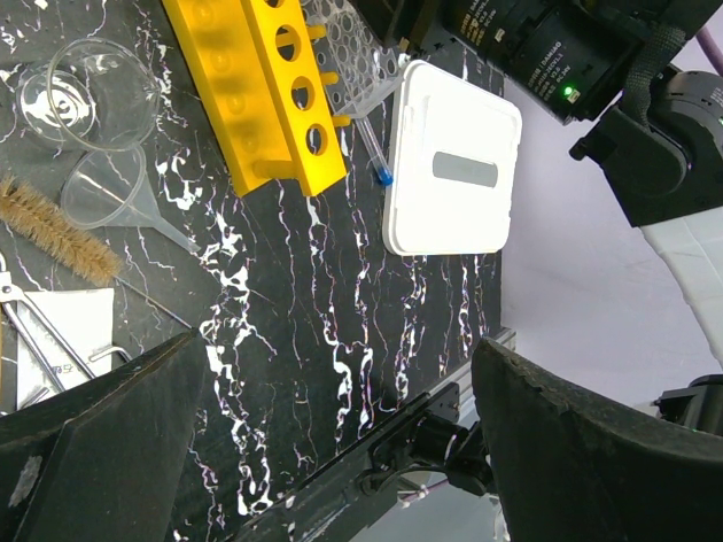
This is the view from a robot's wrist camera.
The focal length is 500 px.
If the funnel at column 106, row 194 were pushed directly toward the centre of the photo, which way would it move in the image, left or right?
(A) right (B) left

(A) right

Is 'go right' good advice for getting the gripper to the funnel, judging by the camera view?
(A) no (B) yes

(A) no

